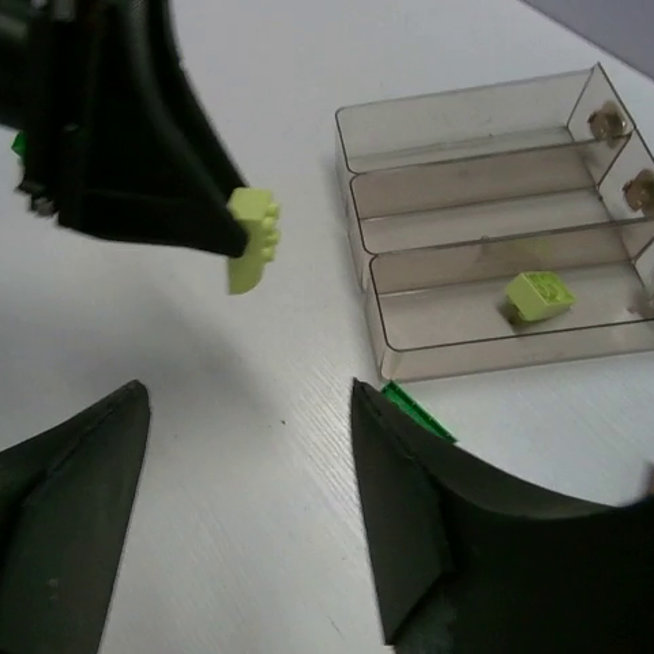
In the camera's view, should the gripper head right or left to get from the pale yellow-green lego located at (254, 207) to the bright green lego located at (538, 296)?
right

If the pale yellow-green lego located at (254, 207)'s image x-coordinate (increasing rightward) were mistakenly reported using the bright green lego located at (538, 296)'s, would the value be too large or too small?
too large

Would a student be correct in claiming the camera is closer to the bright green lego located at (538, 296) than to the pale yellow-green lego located at (254, 207)?
no

